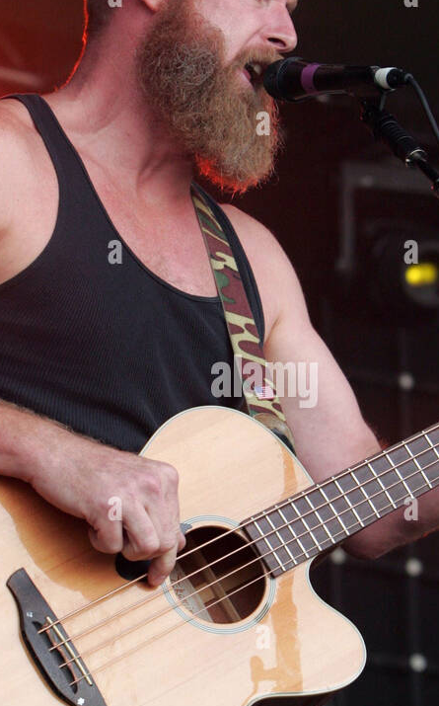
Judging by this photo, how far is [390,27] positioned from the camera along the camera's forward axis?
16.7 ft

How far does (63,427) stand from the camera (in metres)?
2.37

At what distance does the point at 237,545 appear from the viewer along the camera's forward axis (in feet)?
8.12

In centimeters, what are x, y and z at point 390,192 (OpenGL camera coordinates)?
(71, 67, -588)

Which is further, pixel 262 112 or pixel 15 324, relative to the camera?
pixel 262 112

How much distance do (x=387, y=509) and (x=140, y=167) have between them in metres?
0.87

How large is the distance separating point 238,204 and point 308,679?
3.25 metres

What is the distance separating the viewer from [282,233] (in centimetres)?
571

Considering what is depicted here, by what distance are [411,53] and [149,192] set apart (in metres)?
2.60

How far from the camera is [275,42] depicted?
2996mm

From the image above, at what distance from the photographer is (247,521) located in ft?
8.10

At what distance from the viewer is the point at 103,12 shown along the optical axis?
314cm

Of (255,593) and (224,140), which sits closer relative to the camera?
(255,593)

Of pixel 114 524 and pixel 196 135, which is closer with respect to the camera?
pixel 114 524

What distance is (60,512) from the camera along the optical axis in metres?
2.29

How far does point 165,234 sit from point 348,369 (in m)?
3.24

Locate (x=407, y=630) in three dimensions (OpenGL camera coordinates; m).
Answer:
(0.81, -1.19, -5.94)

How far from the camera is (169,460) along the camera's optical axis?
2.43 m

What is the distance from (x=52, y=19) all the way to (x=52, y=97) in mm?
2134

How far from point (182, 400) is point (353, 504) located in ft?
1.23

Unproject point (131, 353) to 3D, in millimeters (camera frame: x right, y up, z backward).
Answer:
(-160, 0, -2574)
